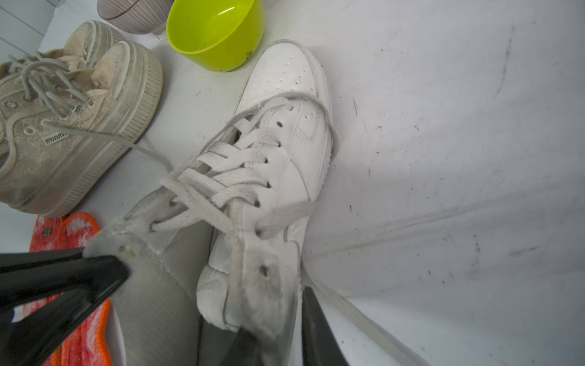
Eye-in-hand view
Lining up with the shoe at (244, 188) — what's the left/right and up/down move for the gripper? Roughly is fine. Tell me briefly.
The move is 2 centimeters to the left and 4 centimeters up.
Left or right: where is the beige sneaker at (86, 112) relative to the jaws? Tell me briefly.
It's left for the beige sneaker at (86, 112).
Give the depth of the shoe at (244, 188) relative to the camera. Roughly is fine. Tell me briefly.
10 centimeters or so.
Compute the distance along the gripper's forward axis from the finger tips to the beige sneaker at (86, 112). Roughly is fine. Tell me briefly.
Looks like 18 centimeters.
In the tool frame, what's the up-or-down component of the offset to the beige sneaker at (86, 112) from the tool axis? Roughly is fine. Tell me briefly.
Target offset 5 centimeters up.
